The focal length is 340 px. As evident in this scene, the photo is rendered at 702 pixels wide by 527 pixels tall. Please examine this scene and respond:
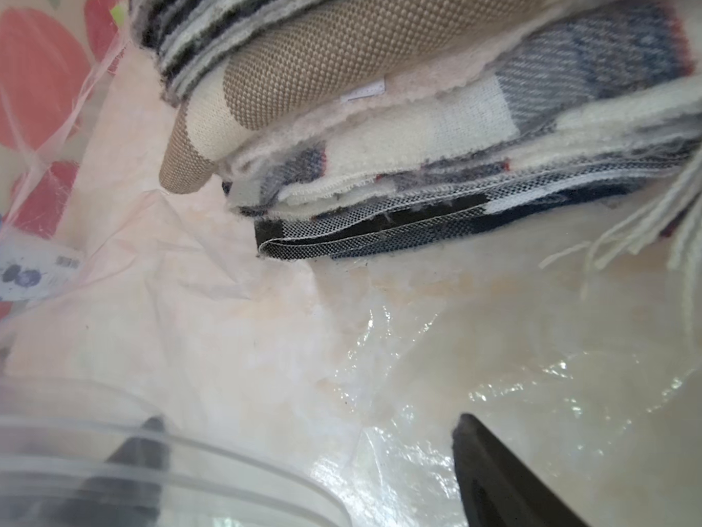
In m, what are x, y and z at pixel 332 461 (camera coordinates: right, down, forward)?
(-0.013, 0.109, 0.211)

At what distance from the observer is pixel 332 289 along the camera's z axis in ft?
0.771

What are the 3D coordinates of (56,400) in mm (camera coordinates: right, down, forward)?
(-323, 140, 342)

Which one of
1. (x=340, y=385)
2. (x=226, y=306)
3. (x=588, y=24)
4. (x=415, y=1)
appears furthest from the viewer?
(x=226, y=306)

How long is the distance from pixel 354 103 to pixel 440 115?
38 mm

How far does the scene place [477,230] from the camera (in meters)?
0.200

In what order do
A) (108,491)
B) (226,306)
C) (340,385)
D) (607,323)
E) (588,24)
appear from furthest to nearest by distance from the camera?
(226,306) > (340,385) > (607,323) > (588,24) > (108,491)

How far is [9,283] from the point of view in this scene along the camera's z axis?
0.312 m

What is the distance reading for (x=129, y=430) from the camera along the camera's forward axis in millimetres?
280

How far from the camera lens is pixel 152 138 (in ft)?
1.269

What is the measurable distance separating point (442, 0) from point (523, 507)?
12.1 cm

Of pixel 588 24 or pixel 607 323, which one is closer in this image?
pixel 588 24

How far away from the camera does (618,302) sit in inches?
6.89

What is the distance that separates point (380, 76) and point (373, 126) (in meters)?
0.034

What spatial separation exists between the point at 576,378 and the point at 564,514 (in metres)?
0.121

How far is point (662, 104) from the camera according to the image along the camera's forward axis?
0.433 feet

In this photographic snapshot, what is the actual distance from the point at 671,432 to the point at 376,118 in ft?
0.559

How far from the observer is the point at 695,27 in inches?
4.86

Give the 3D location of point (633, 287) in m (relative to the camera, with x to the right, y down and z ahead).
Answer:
(0.124, 0.009, 0.174)

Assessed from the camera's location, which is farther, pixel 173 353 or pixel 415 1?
pixel 173 353

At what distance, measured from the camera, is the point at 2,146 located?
16.06 inches

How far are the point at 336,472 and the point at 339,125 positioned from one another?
0.593 ft

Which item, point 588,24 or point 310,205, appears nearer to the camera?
point 588,24
